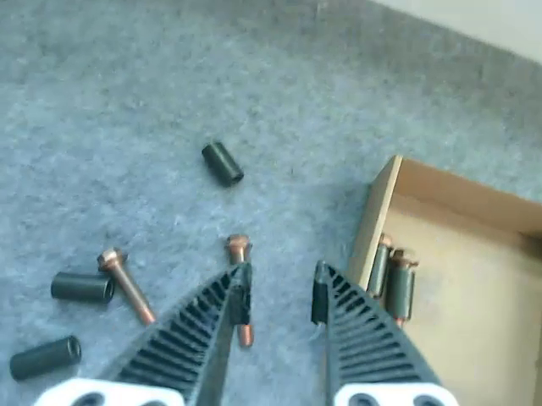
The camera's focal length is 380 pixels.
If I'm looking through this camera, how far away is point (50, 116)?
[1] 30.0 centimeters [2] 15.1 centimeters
1
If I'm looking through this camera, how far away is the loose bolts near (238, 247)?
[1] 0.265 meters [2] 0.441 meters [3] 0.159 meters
1
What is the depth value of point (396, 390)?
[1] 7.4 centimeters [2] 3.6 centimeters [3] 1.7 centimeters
1
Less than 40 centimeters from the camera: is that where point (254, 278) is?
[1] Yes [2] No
1
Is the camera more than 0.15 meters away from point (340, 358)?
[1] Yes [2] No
2
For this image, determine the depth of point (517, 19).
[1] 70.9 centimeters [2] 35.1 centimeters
2
